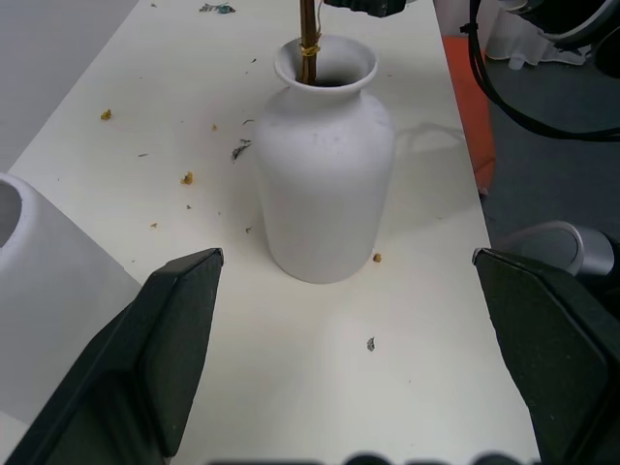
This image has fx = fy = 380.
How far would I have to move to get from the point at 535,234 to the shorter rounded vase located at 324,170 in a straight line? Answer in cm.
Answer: approximately 33.6 centimeters
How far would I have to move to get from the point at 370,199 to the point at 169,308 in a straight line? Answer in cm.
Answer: approximately 14.2 centimeters
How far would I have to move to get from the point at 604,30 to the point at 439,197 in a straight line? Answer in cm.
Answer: approximately 16.8 centimeters
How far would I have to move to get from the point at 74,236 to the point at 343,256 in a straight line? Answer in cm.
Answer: approximately 13.8 centimeters
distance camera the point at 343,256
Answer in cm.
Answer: approximately 22.4 centimeters
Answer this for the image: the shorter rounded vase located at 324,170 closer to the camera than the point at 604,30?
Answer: yep
